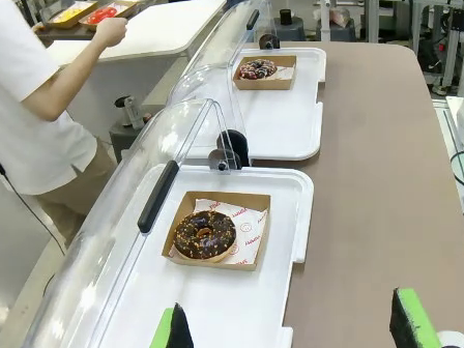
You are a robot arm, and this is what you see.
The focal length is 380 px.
[INFO] the chocolate donut @ (205,237) camera depth: 0.545 meters
[INFO] the chocolate donut @ (205,237) width estimate: 0.089 meters
